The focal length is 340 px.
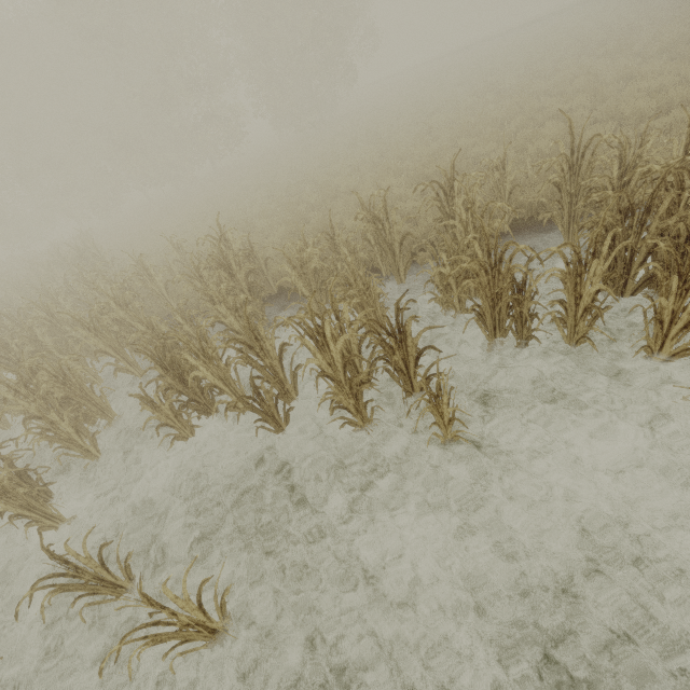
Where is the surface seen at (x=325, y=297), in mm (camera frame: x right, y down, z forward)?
(-379, -911, 6551)

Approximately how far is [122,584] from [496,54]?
33.5 metres

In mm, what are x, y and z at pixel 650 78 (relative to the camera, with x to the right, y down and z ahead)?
(8409, -7342, 9492)

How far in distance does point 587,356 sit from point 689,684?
10.2ft

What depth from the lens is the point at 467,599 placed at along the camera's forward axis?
3.12 meters

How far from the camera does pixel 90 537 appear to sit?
4.96 m

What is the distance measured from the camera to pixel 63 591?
3381 millimetres

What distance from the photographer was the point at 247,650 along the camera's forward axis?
3373 mm

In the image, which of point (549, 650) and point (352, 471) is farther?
point (352, 471)

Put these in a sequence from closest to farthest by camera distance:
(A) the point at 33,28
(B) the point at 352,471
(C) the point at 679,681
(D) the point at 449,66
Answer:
(C) the point at 679,681 < (B) the point at 352,471 < (A) the point at 33,28 < (D) the point at 449,66

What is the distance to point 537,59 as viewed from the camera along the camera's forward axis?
16.9m

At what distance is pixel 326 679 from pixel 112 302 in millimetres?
7329

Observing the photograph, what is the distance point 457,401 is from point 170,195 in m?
32.5

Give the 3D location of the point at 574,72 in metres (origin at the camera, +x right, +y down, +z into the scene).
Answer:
(8.36, -9.94, 12.59)

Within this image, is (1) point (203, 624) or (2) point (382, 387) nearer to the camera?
(1) point (203, 624)

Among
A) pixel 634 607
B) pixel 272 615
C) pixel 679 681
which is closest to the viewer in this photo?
pixel 679 681

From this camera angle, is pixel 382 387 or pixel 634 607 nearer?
pixel 634 607

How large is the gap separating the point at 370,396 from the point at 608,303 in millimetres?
3649

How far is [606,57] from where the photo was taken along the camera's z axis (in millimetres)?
13062

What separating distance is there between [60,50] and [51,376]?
94.8ft

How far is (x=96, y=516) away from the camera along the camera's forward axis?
520 cm

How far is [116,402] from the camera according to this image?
7.38 metres

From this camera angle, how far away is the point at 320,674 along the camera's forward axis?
3.08m
